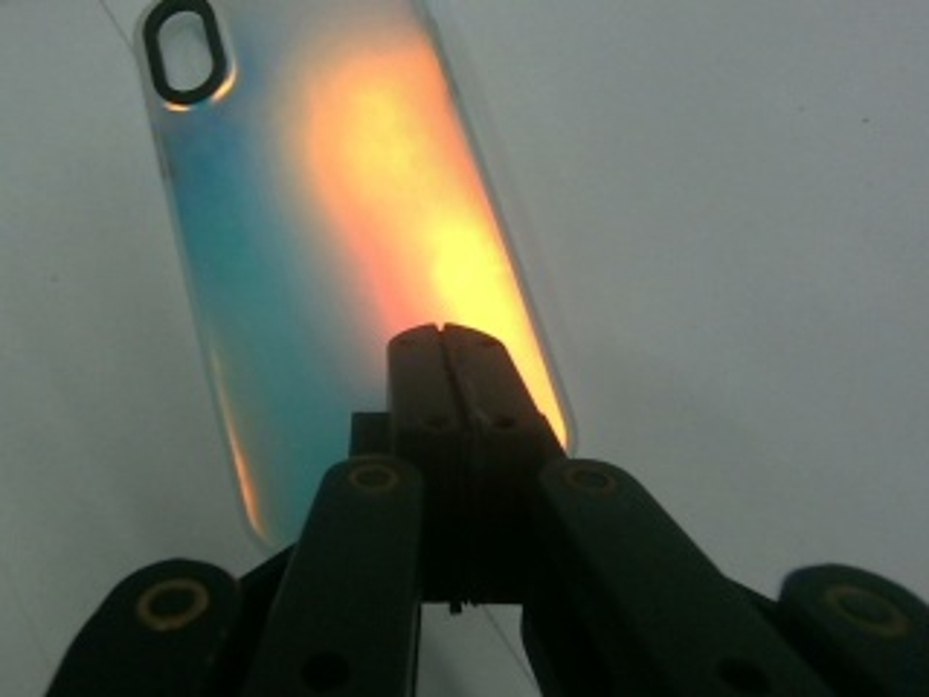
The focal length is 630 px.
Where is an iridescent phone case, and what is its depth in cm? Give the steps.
Location: (344, 245)
Edges: (189, 284), (482, 183)
Size in the image = sqrt((482 - 189)^2 + (284 - 183)^2) = 310 px
True size ≈ 7.6 cm
Depth = focal length * true size / size in the image = 630 * 7.6 / 310 = 15.4 cm
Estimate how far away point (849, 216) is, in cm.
14.2
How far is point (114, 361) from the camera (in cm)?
15.5
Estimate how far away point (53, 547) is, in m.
0.15
